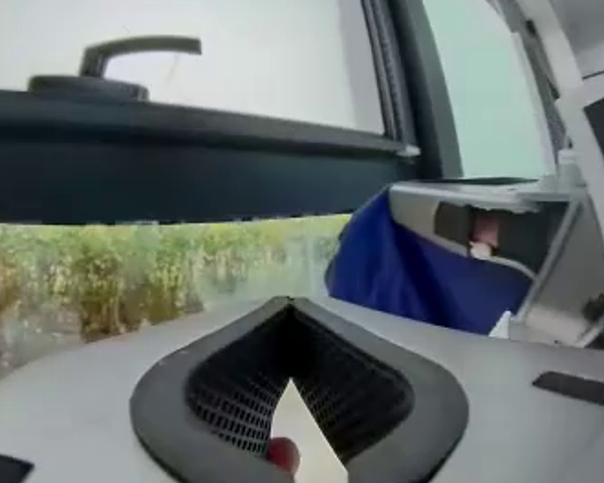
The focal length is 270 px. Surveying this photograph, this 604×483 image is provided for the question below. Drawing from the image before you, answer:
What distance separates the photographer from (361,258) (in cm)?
21.5

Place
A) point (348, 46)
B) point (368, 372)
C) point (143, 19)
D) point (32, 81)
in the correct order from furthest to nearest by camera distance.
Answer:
1. point (348, 46)
2. point (143, 19)
3. point (32, 81)
4. point (368, 372)

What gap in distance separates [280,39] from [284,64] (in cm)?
3.9

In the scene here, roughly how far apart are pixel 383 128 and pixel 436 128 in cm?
8.1

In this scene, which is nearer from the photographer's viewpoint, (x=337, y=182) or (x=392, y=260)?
(x=392, y=260)

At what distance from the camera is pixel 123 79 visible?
0.669 ft

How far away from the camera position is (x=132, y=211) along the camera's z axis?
222 millimetres

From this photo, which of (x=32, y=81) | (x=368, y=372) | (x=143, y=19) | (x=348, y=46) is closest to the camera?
(x=368, y=372)

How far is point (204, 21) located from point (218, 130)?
0.150 metres

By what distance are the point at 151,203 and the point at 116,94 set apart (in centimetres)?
10.2

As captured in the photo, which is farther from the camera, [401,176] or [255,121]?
[401,176]

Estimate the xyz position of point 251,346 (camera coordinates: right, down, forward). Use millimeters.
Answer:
(-16, 35, 93)

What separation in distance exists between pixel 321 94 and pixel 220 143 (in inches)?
6.90

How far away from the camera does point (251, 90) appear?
282 millimetres

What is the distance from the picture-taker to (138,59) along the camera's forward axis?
208 mm

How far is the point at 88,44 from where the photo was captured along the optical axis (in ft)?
0.585

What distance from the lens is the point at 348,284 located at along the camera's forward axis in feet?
0.739

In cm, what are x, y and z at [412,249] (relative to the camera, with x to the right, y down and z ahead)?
(7.6, 0.8, 19.0)

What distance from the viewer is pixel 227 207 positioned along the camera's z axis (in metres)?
0.269

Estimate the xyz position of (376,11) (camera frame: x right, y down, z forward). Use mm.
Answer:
(135, -379, 356)

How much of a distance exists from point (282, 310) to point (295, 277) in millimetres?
311

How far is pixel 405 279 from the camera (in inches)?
7.70

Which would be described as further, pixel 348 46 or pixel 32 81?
pixel 348 46
